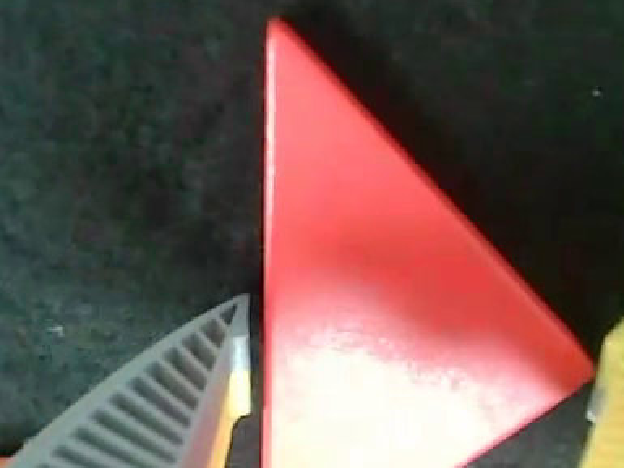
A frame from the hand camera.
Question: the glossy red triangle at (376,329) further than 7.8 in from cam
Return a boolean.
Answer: False

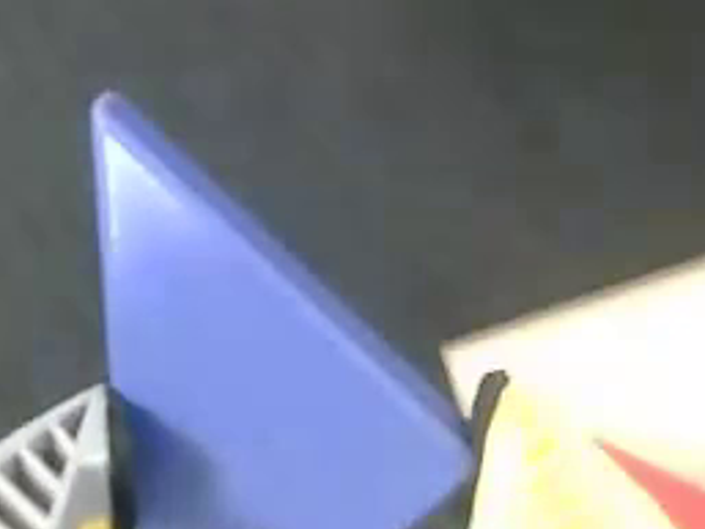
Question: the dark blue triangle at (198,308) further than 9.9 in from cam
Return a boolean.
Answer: False

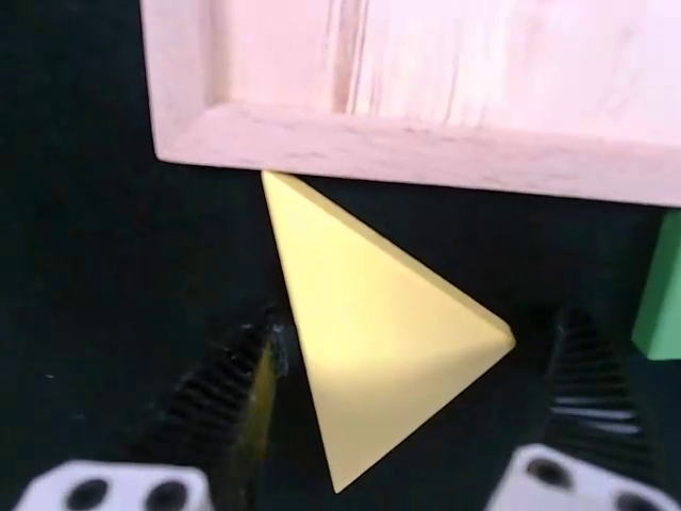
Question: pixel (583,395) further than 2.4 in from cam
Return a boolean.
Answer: True

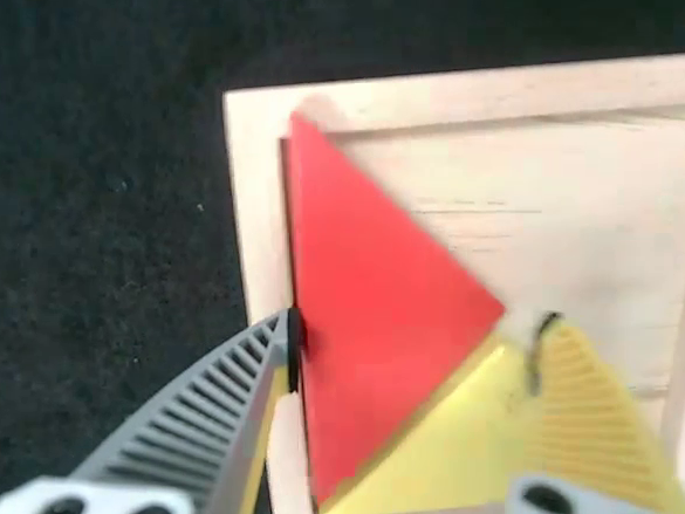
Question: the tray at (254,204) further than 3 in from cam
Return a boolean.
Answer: True

